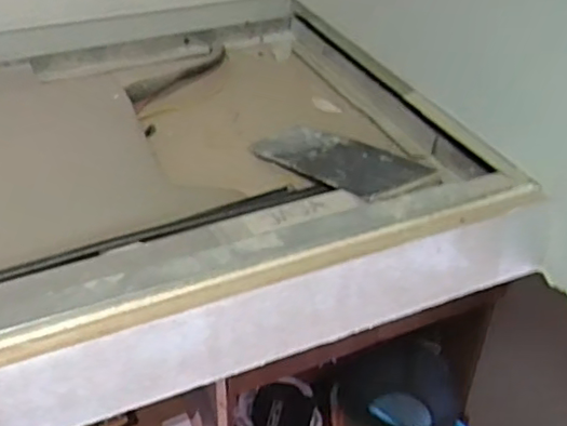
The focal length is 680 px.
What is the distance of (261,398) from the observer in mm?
1491

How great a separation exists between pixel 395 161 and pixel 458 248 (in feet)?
0.397

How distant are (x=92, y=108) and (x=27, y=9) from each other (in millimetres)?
188

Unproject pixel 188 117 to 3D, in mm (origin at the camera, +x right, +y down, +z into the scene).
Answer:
(-102, -103, 730)

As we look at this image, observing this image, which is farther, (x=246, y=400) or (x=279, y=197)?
(x=246, y=400)

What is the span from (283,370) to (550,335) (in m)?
0.545

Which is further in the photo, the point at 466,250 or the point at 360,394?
the point at 360,394

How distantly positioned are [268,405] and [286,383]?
0.075 m

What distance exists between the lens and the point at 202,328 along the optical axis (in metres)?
0.454

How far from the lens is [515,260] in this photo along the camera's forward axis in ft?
1.765

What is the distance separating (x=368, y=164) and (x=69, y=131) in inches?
11.70

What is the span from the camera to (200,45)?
84.5 centimetres

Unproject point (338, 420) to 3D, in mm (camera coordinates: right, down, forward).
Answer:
(77, 291, 956)

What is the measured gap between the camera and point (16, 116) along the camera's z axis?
2.191 feet

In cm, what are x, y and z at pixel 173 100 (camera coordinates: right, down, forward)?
(-12.3, -12.6, 75.6)

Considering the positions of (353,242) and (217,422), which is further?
(217,422)

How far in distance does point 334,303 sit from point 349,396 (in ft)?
1.654

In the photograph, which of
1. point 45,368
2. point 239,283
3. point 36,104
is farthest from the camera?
point 36,104

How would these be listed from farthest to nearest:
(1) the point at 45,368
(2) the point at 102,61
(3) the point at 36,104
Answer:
(2) the point at 102,61 > (3) the point at 36,104 > (1) the point at 45,368

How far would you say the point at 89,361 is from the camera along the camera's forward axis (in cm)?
43.1

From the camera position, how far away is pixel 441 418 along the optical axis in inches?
35.25

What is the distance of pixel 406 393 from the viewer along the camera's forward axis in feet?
2.892

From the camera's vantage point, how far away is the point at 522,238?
0.531 meters
